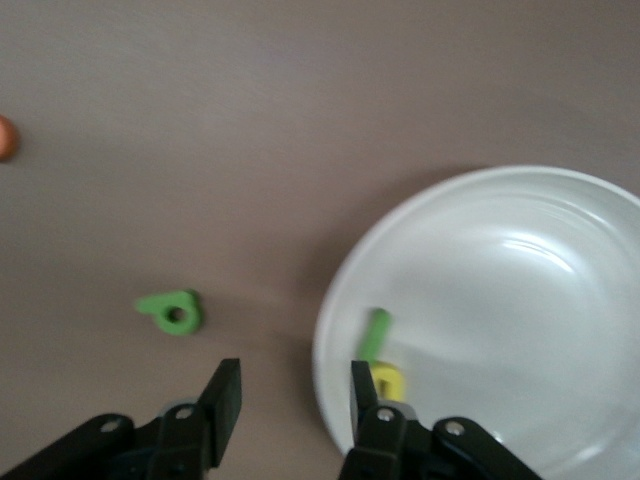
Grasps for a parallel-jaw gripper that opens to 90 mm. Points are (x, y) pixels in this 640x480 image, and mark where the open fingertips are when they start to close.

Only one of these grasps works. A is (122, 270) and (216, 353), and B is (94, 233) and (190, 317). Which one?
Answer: A

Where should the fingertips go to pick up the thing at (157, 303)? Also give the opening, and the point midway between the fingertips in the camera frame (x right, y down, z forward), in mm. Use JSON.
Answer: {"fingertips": [[161, 274], [185, 350]], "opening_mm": 47, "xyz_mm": [-85, 41, 220]}

